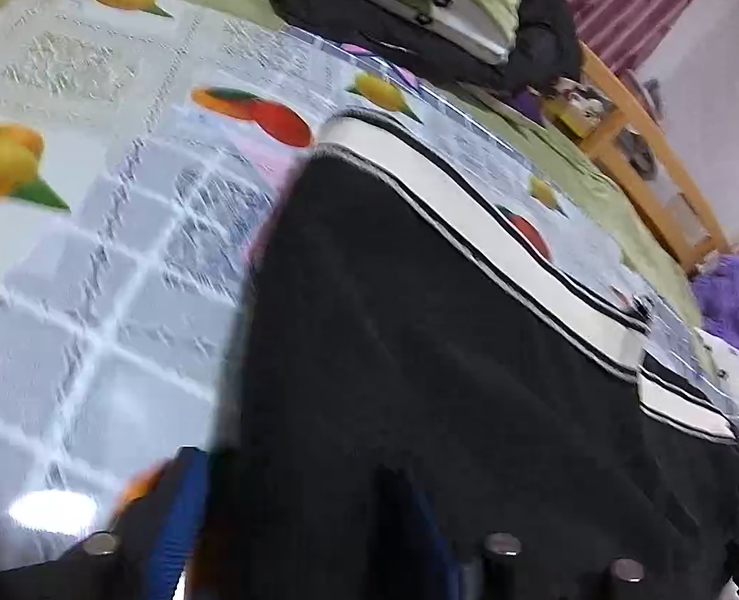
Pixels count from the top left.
Okay, the surface at (183,459) versus the surface at (208,126): which one's closer to the camera?
(A) the surface at (208,126) (B) the surface at (183,459)
Answer:
B
Compute the norm of the vector from the surface at (368,16) to the surface at (91,576).
(A) 40.8 centimetres (B) 91.5 centimetres (C) 61.1 centimetres
Answer:
C
At what distance from the camera does the surface at (91,576) appear?
(A) 11.5 centimetres (B) 5.4 centimetres
Answer:
B
Report the depth value at the surface at (368,16).
(A) 101.5 centimetres (B) 49.4 centimetres
Answer:
B
the depth at the surface at (590,237)?
(A) 34.2 centimetres (B) 92.6 centimetres (C) 56.2 centimetres
Answer:
C
Tell me if the surface at (29,427) is beyond 7 centimetres from the camera.
(A) No (B) Yes
Answer:
B
